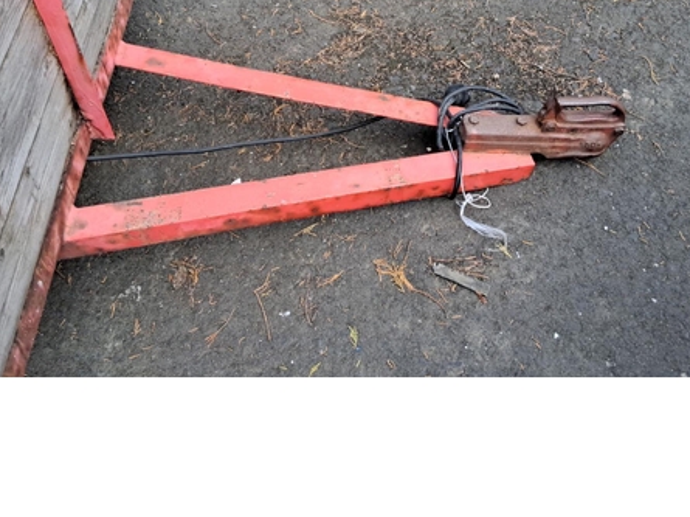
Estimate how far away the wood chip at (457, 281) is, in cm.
285.9
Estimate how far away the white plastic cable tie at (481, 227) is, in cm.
302.3
